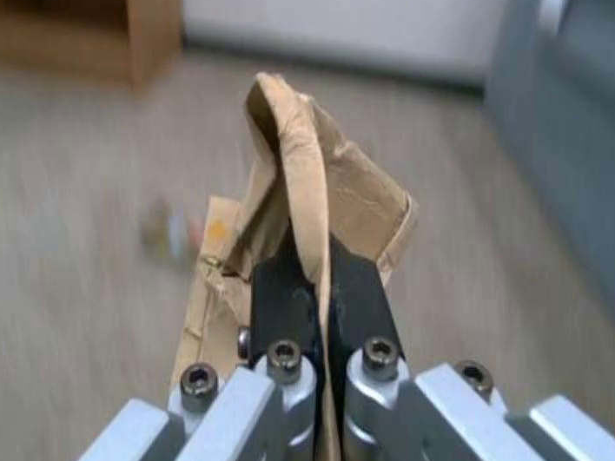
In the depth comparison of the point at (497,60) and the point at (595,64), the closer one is the point at (595,64).
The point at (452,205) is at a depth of 77.2 cm.
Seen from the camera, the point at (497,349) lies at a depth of 52.8 cm.
